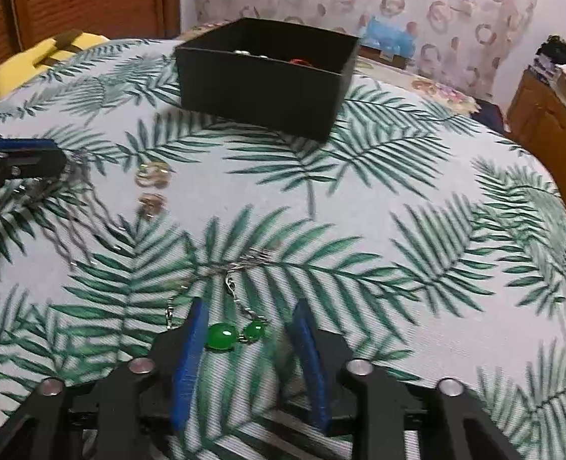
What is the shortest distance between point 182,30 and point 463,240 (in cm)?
249.3

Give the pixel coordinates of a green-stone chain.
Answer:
[223,337]

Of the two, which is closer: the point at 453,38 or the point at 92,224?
the point at 92,224

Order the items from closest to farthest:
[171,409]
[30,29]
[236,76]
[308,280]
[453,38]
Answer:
[171,409], [308,280], [236,76], [30,29], [453,38]

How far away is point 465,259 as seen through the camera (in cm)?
16.8

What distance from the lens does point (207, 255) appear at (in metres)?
0.150

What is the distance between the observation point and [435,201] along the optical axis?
0.197m

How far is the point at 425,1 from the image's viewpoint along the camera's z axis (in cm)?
140.0

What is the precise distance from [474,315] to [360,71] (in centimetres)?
119.4

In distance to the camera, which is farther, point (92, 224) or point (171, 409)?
point (92, 224)

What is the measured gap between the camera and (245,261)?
151 mm

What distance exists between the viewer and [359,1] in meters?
1.550

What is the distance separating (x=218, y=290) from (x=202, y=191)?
6.6 cm

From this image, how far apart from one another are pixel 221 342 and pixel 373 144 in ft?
0.607

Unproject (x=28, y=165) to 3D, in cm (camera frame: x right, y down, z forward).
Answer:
(-14.3, -3.7, 12.9)

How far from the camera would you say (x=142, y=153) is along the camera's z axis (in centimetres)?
19.5

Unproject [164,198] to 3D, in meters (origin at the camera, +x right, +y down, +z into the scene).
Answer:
(-0.069, -0.019, 0.171)

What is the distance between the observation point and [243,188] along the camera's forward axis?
0.182 meters
